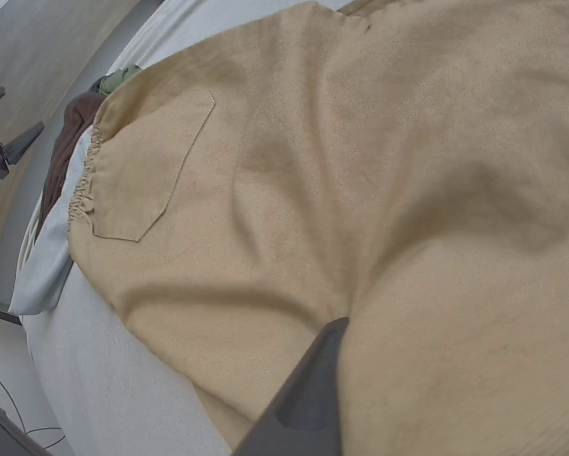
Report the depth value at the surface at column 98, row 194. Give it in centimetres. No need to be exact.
Around 24 cm.
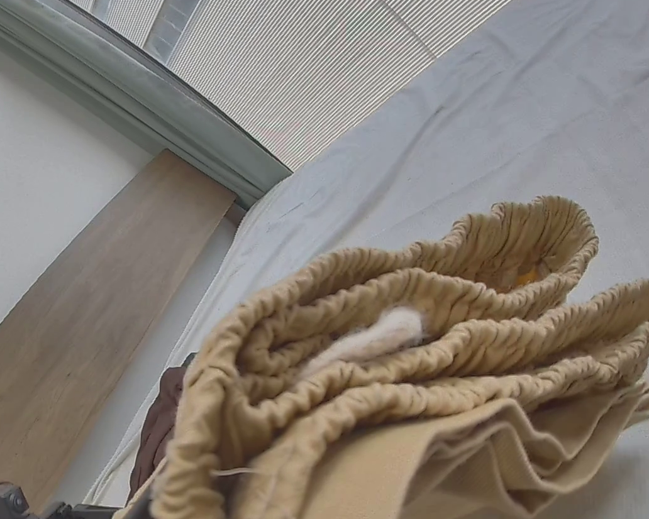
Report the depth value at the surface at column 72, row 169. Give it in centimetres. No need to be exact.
Around 99 cm.
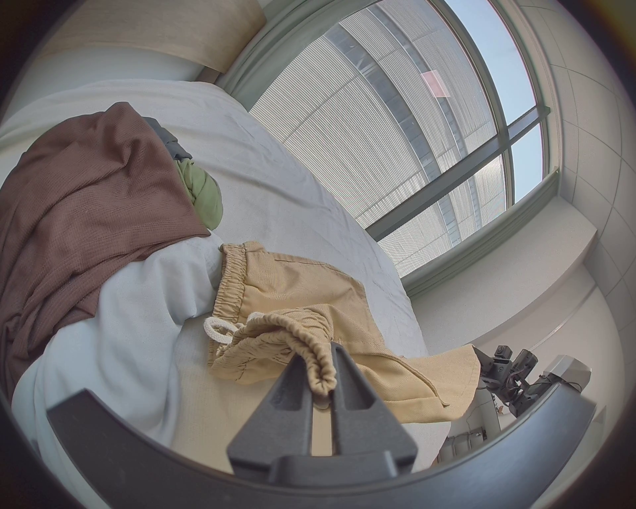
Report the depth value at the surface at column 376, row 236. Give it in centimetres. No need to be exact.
Around 145 cm.
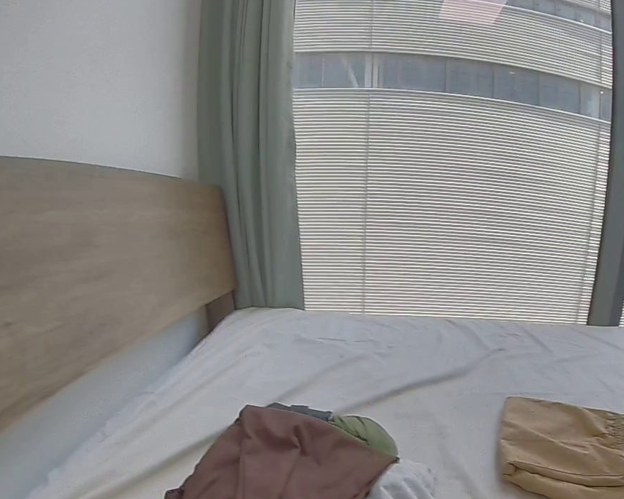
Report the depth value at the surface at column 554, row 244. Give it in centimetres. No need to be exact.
Around 139 cm.
